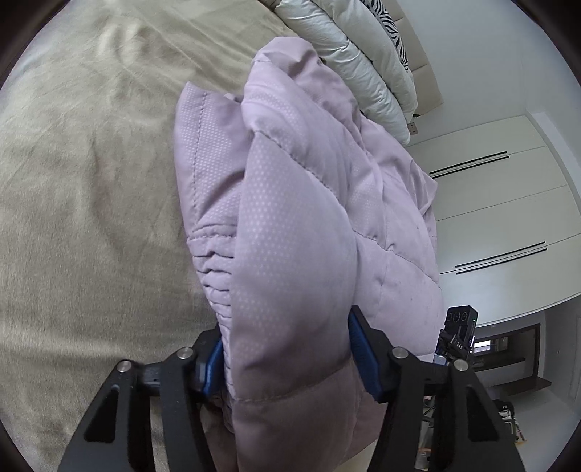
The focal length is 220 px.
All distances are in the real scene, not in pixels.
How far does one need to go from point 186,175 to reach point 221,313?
6.6 centimetres

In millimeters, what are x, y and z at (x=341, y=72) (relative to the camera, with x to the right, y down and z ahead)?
(168, -591, 547)

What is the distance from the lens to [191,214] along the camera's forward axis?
9.5 cm

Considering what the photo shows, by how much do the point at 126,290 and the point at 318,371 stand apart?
95 mm

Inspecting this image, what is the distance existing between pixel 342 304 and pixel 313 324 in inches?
0.99

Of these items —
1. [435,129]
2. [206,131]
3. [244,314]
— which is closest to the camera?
[244,314]

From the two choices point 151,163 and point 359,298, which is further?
point 359,298

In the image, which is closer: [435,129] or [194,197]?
[194,197]

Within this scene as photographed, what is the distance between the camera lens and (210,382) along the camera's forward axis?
6.5cm

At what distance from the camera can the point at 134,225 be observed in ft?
0.281

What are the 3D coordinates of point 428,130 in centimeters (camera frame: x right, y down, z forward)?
(148.0, -130.8, 180.9)

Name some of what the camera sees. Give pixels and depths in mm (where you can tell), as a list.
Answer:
- pale lilac quilted puffer jacket (290, 225): 90 mm
- white puffy duvet (355, 54)
- zebra-striped pillow (394, 33)

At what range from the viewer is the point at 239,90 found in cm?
17.0

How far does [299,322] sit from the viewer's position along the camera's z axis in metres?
0.087

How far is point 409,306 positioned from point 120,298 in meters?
0.193

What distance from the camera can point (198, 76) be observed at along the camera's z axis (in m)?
0.131

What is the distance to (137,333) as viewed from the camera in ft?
0.253

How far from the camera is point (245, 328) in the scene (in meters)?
0.077
